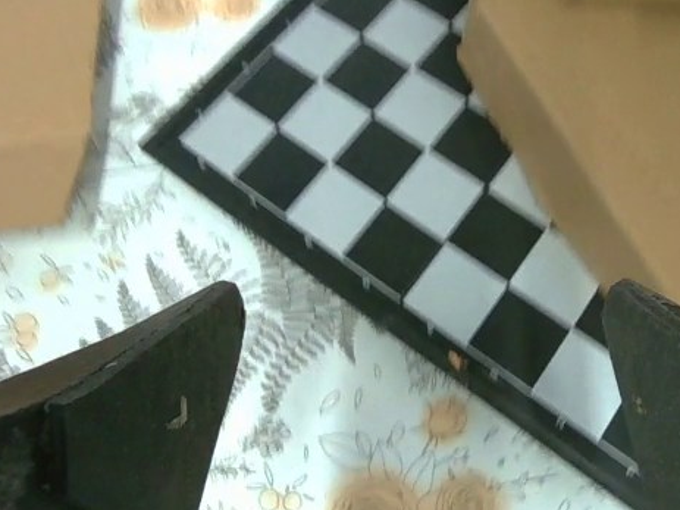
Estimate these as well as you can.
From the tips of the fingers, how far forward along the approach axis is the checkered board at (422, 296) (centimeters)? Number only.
8.1
